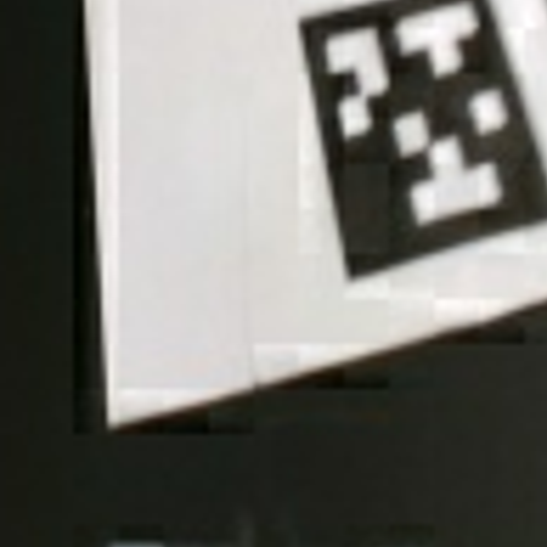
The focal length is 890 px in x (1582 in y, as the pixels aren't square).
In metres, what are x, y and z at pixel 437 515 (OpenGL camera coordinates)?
(0.030, -0.025, -0.169)

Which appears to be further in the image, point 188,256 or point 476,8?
point 476,8

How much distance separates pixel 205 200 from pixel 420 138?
1.94 inches

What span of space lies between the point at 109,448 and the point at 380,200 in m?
0.066

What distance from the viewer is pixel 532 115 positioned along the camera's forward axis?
206mm

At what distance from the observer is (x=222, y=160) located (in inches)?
7.92

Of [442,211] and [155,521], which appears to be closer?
[155,521]

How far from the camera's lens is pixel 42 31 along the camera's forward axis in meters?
0.217

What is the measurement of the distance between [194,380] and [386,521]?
0.132 feet

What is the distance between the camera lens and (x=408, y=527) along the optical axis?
0.552ft

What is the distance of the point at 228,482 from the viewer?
0.562 ft

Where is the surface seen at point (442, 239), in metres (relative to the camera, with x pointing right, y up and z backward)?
(0.036, 0.004, -0.193)

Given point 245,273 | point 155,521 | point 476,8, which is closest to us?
point 155,521

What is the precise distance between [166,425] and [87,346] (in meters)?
0.020

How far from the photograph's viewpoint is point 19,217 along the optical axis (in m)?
0.195

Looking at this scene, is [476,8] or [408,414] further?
[476,8]

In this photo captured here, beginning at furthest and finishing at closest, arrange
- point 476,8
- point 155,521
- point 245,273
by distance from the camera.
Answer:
point 476,8 → point 245,273 → point 155,521

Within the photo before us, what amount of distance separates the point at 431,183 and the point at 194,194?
0.052 m

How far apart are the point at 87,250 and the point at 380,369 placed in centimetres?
6.4

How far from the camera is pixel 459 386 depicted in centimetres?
18.0

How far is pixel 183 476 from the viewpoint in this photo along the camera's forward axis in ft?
0.563

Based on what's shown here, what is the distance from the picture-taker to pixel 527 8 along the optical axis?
0.719 ft

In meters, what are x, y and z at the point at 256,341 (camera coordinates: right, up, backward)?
(-0.003, -0.008, -0.183)
